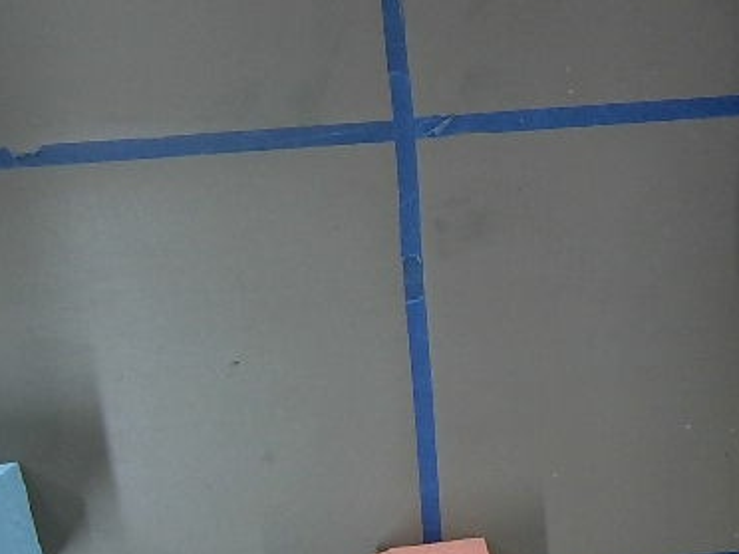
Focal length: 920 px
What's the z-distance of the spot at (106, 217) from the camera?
~46.8 cm
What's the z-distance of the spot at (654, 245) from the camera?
~45.5 cm
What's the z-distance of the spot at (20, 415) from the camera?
~48.4 cm
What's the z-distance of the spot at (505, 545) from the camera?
~47.9 cm
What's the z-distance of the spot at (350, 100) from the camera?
~45.5 cm
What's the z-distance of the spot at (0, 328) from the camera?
~47.9 cm
